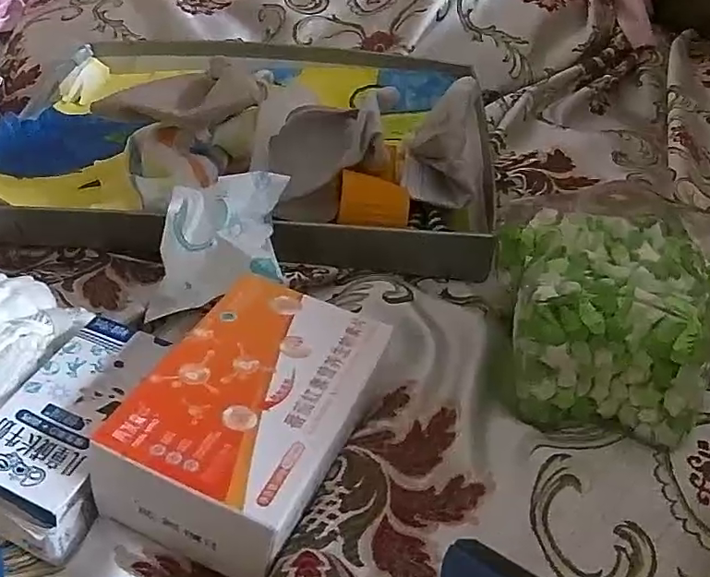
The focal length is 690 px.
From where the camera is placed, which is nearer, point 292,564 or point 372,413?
point 292,564

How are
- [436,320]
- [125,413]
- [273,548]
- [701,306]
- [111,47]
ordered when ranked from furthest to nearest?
[111,47]
[436,320]
[701,306]
[125,413]
[273,548]

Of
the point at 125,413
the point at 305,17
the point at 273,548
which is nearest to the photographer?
the point at 273,548

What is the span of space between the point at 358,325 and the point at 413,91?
0.328 meters

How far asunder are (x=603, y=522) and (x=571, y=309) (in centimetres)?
9.3

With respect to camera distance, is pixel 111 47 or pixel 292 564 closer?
pixel 292 564

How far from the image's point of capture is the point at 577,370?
11.84 inches

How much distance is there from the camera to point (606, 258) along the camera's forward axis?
1.075 feet

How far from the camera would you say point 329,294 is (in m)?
0.396

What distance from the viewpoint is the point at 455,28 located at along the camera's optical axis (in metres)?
0.627

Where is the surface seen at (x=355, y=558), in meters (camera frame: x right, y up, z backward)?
(0.002, -0.096, -0.233)

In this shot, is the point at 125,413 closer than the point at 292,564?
No

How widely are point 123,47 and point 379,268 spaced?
1.153ft

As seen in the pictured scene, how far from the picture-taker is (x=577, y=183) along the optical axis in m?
0.495

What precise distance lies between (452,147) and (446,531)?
247 millimetres

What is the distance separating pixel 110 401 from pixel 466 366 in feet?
0.539

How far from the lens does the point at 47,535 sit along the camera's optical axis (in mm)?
218

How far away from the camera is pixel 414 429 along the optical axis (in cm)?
29.2

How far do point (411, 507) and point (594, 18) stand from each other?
0.602 meters

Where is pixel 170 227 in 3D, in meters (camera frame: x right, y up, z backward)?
(-0.094, 0.032, -0.344)

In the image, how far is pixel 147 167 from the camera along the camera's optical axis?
1.363 ft

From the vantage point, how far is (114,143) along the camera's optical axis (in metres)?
0.511

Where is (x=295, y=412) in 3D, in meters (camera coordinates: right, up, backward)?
(-0.022, -0.046, -0.254)
